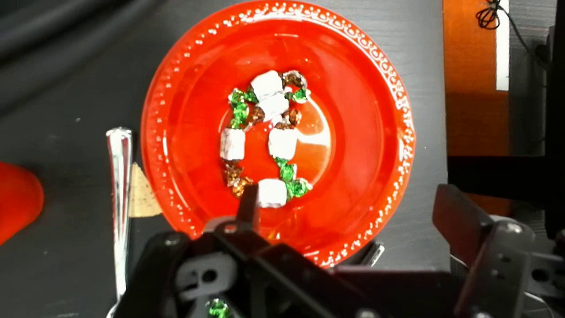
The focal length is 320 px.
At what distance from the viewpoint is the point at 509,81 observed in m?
1.195

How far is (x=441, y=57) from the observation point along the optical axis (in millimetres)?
285

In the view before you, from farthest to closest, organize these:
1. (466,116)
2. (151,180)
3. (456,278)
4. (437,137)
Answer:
(466,116) → (437,137) → (151,180) → (456,278)

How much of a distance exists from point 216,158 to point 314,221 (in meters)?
0.088

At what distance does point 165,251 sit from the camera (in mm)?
101

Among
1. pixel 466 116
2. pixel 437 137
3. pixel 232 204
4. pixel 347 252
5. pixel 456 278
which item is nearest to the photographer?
pixel 456 278

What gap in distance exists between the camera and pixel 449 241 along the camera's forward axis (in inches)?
5.73

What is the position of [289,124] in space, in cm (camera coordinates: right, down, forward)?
(0.3, -2.7, 24.5)

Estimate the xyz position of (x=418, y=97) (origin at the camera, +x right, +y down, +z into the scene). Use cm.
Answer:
(11.6, -5.4, 28.1)

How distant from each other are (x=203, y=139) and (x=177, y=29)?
3.35 inches

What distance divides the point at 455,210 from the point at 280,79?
0.148 m

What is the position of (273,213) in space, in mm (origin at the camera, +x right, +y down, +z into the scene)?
(-9, 40, 244)

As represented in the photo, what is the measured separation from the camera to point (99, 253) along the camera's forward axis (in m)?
0.230

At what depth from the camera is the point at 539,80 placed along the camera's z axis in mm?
1217

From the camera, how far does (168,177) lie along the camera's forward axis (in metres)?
0.190

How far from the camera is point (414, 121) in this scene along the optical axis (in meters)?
0.281

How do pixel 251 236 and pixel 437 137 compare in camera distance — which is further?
pixel 437 137

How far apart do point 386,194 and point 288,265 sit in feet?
0.484

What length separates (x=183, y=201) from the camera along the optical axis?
0.193m

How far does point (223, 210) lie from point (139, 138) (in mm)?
79

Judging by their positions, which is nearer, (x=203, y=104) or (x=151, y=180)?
(x=151, y=180)

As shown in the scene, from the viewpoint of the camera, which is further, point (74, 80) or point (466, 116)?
point (466, 116)

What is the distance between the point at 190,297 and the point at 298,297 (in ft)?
0.161
